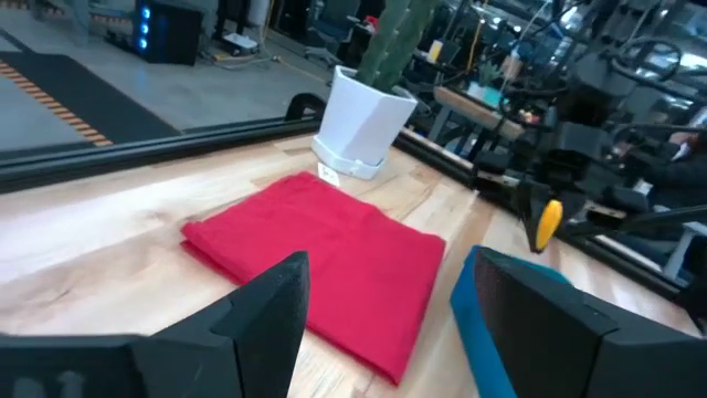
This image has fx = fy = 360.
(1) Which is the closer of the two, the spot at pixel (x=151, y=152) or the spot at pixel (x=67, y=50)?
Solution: spot at pixel (x=151, y=152)
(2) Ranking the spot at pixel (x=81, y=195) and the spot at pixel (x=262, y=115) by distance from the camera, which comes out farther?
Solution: spot at pixel (x=262, y=115)
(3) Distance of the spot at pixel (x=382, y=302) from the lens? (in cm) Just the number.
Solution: 35.4
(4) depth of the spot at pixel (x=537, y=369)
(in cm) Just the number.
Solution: 7.4
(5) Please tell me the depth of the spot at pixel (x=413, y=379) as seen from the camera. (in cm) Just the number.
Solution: 29.7
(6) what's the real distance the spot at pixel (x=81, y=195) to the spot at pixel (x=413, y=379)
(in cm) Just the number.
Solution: 34.0
